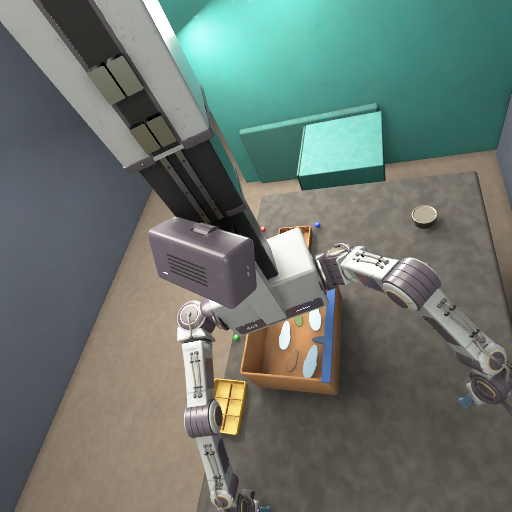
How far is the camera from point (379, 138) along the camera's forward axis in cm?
185.8

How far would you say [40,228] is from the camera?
238.8 cm

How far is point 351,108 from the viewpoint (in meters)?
2.31

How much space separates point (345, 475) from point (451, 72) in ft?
7.14

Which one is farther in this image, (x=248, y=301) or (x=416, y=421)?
(x=416, y=421)

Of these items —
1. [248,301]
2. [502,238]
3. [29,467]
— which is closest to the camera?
[248,301]

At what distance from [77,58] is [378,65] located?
82.51 inches

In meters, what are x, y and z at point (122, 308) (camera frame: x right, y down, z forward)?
(-1.073, 0.422, 2.776)

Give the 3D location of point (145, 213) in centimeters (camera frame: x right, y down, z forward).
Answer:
(-107.5, -41.3, 336.1)

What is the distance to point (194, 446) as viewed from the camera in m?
1.99

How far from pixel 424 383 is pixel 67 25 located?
4.085 ft

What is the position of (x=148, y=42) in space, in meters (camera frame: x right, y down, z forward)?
(-0.130, -0.258, 0.418)

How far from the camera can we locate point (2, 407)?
2.11 m

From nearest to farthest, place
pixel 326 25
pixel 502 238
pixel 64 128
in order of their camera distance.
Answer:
1. pixel 326 25
2. pixel 502 238
3. pixel 64 128

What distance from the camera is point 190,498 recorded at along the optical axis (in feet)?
6.08

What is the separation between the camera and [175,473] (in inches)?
76.67

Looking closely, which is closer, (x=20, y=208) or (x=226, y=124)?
(x=20, y=208)

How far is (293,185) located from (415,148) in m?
0.94

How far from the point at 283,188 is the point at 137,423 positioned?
2033mm

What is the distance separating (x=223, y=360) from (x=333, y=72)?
1937 millimetres

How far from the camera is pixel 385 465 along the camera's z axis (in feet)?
3.39

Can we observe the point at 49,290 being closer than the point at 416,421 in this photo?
No

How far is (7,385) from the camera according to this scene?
2.14m
